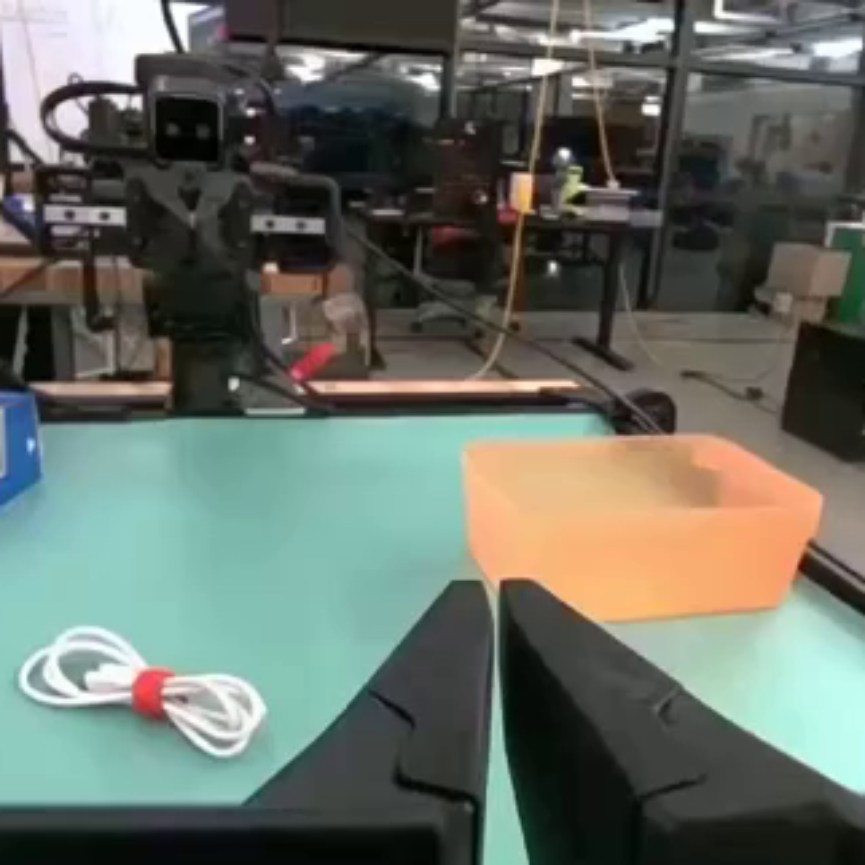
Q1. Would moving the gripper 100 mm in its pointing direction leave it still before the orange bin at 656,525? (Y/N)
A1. Y

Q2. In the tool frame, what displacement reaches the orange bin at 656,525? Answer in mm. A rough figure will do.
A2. right by 111 mm / down by 131 mm / forward by 325 mm

